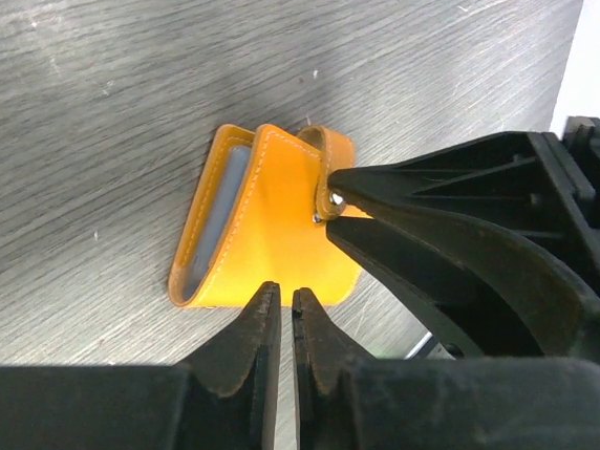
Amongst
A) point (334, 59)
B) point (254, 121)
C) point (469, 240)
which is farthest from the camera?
point (334, 59)

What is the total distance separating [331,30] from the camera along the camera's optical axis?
0.20m

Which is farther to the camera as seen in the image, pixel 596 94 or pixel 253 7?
pixel 596 94

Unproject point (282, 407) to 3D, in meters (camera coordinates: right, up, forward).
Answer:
(-0.011, -0.117, 0.286)

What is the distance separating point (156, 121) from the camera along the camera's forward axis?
151 mm

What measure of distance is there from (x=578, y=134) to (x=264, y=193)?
0.11m

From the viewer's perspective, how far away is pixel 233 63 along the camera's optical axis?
165 millimetres

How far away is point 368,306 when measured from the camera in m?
0.33

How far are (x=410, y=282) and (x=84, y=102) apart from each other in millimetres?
126

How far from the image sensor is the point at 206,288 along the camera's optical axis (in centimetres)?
16.9

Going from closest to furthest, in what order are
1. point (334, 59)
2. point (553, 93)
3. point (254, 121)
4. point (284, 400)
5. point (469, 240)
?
point (469, 240) → point (254, 121) → point (334, 59) → point (284, 400) → point (553, 93)

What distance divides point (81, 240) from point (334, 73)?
0.13 m

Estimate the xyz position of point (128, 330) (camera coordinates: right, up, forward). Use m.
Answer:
(-0.067, -0.041, 0.173)

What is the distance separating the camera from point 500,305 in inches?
6.22

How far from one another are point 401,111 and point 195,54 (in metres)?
0.14

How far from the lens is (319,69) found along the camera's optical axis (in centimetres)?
19.9

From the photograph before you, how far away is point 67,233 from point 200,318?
77 mm

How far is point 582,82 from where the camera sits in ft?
1.58

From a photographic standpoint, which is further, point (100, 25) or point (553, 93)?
point (553, 93)

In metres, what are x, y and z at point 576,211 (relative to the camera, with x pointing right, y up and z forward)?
(0.077, 0.004, 0.127)

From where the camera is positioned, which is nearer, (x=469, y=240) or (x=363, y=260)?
(x=469, y=240)

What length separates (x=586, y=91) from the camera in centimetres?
48.4

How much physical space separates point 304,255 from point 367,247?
30 millimetres
